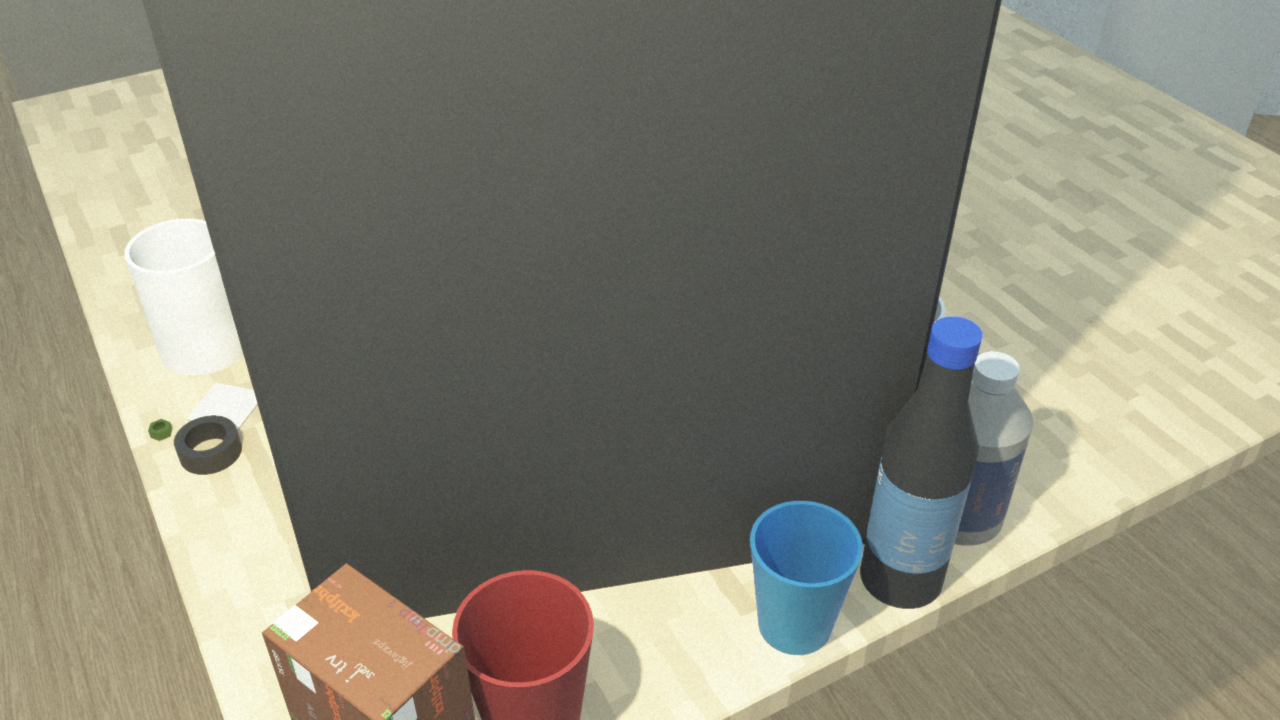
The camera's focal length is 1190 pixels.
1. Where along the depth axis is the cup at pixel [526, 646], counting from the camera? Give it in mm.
Approximately 768 mm
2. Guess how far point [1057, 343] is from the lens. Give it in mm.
Approximately 1069 mm
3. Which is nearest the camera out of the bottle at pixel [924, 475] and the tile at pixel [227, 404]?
The bottle
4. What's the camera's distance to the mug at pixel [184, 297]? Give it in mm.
Approximately 981 mm
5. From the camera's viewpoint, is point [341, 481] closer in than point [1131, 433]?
Yep
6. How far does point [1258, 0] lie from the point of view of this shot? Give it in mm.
Approximately 2403 mm
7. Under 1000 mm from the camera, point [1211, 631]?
Nope
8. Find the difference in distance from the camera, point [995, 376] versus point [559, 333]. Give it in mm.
Approximately 112 mm
